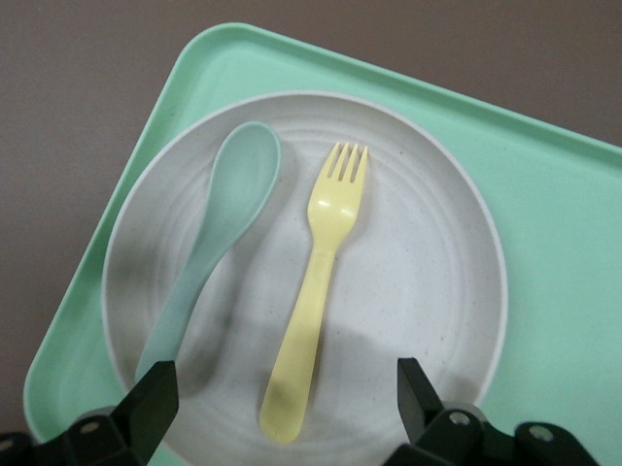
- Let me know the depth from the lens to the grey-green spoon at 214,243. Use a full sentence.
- The grey-green spoon at 214,243 sits 7.4 in from the camera.
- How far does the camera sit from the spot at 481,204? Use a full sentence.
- The spot at 481,204 has a depth from the camera of 6.8 in.
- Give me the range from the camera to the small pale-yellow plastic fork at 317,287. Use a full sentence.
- The z-distance from the camera to the small pale-yellow plastic fork at 317,287 is 7.5 in.
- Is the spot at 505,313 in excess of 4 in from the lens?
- yes
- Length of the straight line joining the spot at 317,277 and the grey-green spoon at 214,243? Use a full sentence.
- Measured point to point, the spot at 317,277 and the grey-green spoon at 214,243 are 2.1 in apart.
